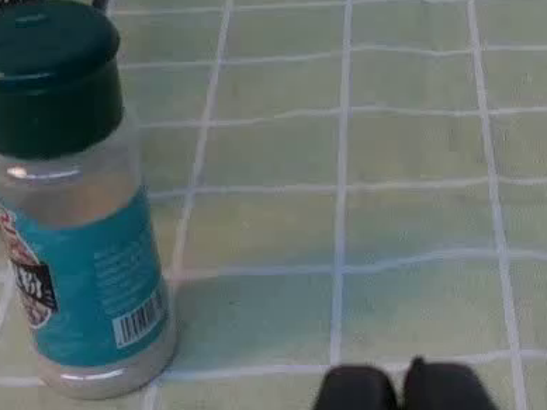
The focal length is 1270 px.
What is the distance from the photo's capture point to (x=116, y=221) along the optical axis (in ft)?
1.067

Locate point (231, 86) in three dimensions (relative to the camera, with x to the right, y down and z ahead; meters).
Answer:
(-0.016, -0.044, 0.476)

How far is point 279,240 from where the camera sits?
400 mm

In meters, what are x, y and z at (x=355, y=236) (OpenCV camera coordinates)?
(0.025, 0.010, 0.398)

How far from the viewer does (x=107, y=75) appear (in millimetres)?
308

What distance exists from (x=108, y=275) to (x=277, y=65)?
174 millimetres

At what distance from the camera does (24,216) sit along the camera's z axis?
320 mm

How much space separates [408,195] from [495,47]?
0.328 ft

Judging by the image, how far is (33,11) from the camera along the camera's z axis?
0.316m

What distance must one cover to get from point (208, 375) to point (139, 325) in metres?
0.026

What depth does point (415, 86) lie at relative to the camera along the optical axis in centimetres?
46.4

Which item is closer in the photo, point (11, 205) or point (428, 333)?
point (11, 205)

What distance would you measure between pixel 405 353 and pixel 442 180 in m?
0.081

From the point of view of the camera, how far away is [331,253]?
0.393m

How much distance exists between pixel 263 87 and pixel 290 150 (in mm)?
43

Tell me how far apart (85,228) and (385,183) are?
0.421 feet

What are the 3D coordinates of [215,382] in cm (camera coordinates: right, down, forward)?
(-1.6, 4.9, 35.5)

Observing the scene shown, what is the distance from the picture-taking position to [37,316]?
1.121 ft

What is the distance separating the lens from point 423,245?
0.390m
